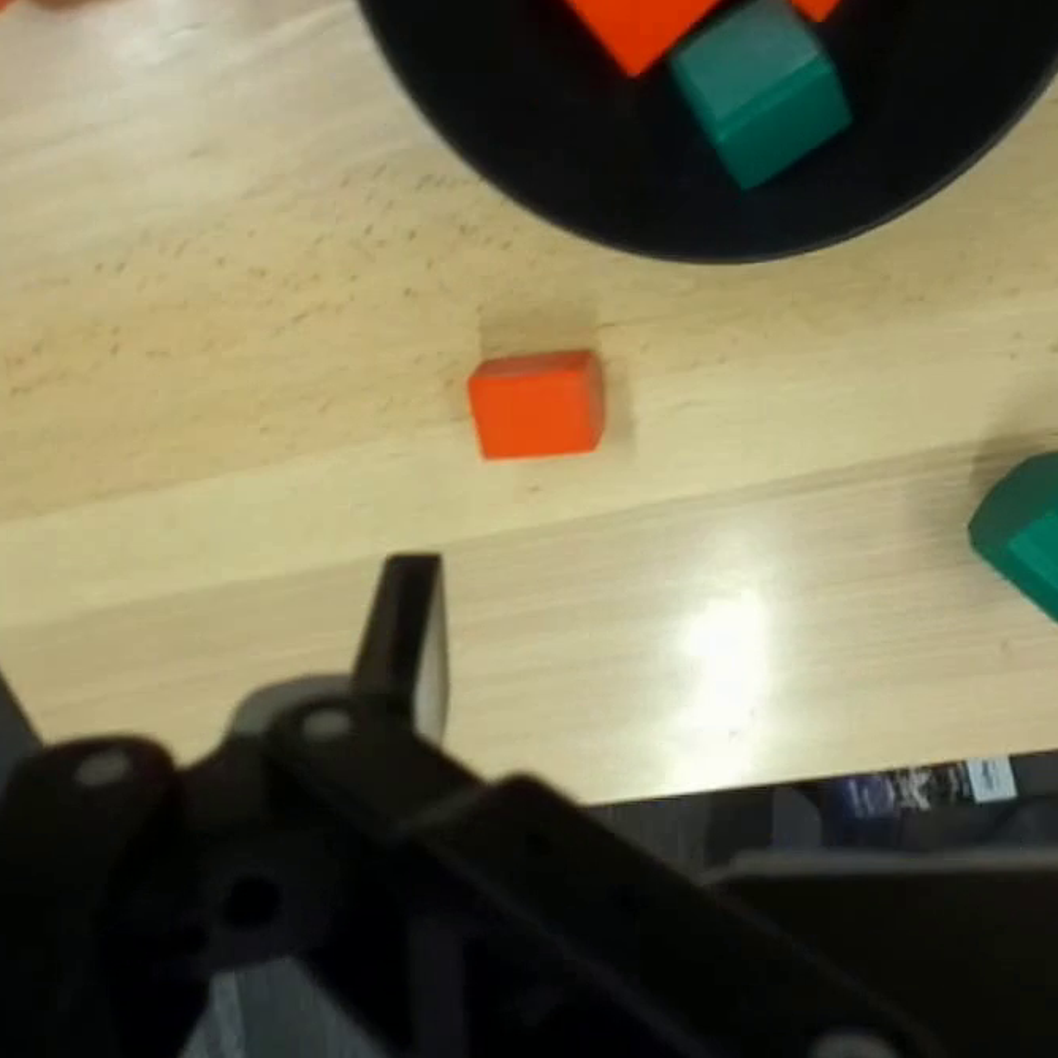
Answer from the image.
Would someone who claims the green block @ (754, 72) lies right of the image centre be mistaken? no
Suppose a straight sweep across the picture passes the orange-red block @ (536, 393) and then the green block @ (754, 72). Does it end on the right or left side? right
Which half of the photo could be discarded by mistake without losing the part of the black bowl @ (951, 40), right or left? left
